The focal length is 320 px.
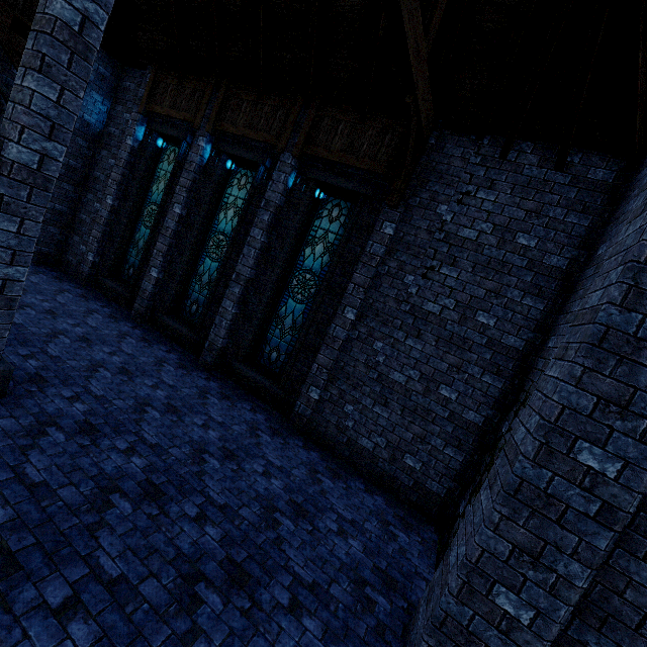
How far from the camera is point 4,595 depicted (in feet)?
8.60

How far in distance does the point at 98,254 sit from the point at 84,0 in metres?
8.58

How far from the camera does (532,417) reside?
3150mm

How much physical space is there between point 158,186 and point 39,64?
23.3 feet

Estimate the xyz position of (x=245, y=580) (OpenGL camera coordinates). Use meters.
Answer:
(-0.87, -2.84, -3.57)

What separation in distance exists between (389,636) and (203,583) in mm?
2186

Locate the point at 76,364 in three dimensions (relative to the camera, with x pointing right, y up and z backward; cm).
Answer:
(-472, -78, -618)

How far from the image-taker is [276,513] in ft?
15.5

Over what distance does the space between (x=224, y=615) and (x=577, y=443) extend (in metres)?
3.64

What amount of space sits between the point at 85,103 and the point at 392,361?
40.1ft

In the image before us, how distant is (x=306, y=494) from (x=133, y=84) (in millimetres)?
12893

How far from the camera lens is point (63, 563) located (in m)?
3.00

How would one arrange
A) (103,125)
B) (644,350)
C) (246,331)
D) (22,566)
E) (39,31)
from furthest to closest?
(103,125) → (246,331) → (39,31) → (22,566) → (644,350)

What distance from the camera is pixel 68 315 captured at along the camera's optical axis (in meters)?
8.05

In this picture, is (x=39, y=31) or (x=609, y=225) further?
(x=609, y=225)

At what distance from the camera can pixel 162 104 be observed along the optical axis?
9.66 meters

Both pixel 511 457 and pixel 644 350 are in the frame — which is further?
pixel 511 457

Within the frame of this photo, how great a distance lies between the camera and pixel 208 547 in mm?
3766

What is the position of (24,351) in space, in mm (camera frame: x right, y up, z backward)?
(-5436, -506, -5887)

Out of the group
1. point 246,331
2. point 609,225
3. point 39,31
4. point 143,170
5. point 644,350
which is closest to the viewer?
point 644,350

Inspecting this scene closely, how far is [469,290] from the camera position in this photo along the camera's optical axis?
613 centimetres

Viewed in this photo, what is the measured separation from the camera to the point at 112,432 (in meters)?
4.88
